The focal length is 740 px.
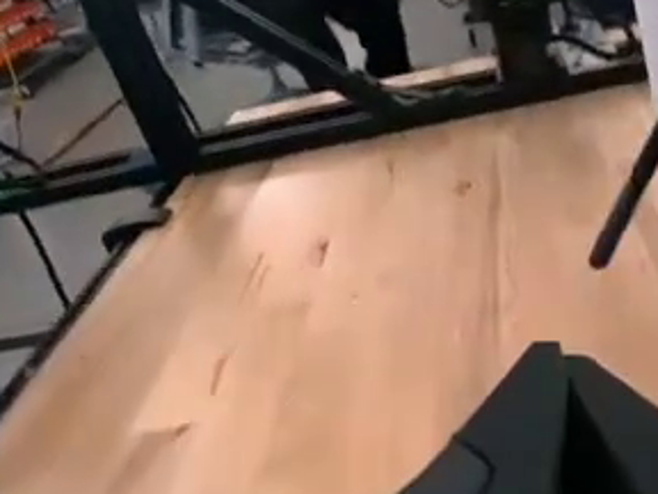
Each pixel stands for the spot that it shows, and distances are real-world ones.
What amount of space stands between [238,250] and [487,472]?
549mm

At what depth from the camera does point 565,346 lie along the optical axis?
1.237 ft

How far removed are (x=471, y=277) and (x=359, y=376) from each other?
10.3 centimetres

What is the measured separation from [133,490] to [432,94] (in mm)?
462

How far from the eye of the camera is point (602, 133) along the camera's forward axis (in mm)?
587

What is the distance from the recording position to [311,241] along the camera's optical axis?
581mm

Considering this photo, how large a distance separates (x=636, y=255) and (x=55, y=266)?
0.498 metres

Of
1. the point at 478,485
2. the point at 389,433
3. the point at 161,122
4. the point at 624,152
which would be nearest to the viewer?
the point at 478,485

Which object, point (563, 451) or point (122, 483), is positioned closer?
point (563, 451)

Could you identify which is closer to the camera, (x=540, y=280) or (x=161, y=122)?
(x=540, y=280)

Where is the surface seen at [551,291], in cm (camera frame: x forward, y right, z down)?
(42.1, 13.0, 2.6)

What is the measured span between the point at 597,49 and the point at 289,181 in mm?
318

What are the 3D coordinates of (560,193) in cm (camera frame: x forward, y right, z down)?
(52.0, 16.7, -3.9)

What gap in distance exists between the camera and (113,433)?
44.6 cm

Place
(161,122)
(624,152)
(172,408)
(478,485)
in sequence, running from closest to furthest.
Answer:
(478,485), (172,408), (624,152), (161,122)

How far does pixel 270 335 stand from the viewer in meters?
0.485

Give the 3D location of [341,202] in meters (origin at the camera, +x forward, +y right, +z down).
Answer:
(0.628, 0.013, -0.036)

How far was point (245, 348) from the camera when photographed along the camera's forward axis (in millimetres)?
480

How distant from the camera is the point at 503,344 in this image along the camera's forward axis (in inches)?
15.63

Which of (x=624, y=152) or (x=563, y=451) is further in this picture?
(x=624, y=152)

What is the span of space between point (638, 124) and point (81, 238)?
0.506 meters

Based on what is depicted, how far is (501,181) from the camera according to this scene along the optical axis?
0.569 m

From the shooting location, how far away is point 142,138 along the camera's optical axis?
33.89 inches
